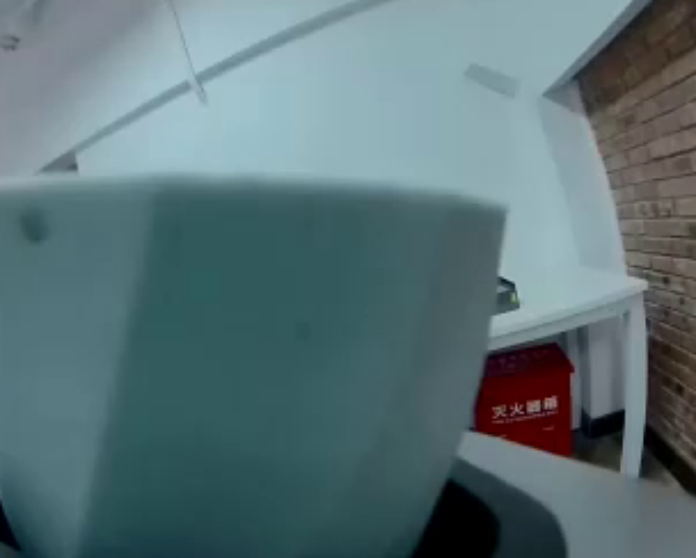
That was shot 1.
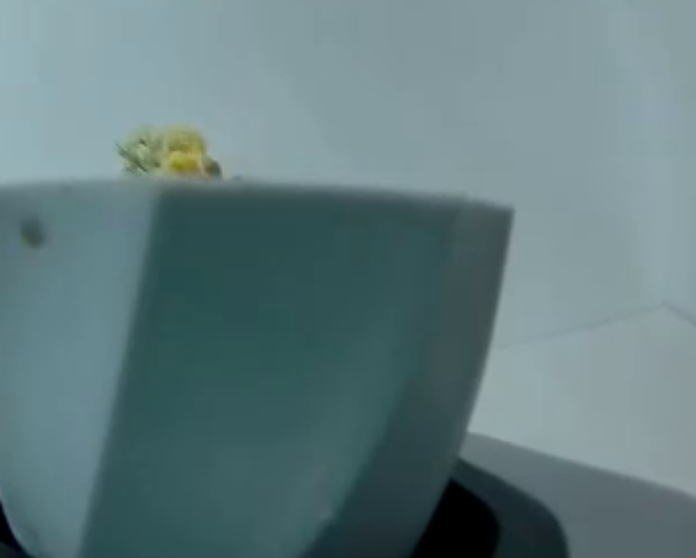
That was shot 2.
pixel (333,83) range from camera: 0.39 m
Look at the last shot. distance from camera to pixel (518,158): 0.40 m
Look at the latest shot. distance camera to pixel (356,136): 0.40 m
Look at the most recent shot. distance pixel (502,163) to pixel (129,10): 0.56 m
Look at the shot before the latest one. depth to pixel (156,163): 1.62 m
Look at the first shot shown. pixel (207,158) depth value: 1.59 m
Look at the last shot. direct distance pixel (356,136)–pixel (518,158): 0.19 m
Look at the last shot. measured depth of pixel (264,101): 0.39 m
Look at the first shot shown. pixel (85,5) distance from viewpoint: 1.42 m
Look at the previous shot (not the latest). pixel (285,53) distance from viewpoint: 1.47 m
